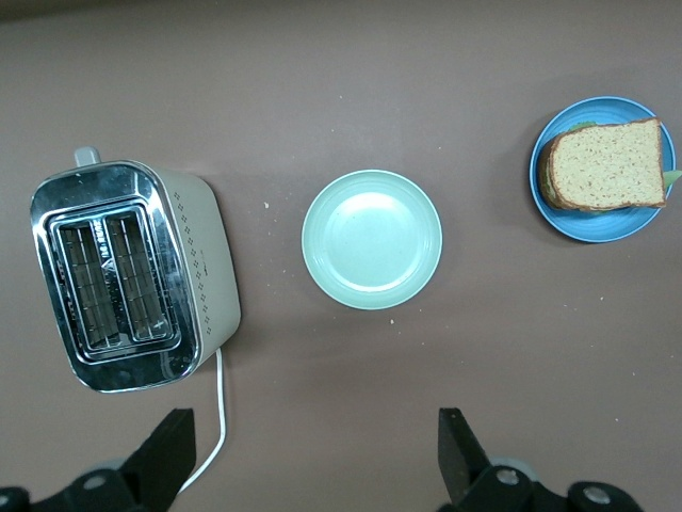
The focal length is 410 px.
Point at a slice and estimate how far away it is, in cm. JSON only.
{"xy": [598, 168], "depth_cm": 52.8}
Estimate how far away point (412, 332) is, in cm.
62.3
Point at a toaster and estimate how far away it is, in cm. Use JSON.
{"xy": [133, 250], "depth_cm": 46.9}
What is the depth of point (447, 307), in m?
0.62
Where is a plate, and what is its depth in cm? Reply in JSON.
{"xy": [373, 235], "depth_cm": 60.4}
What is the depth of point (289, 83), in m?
0.59
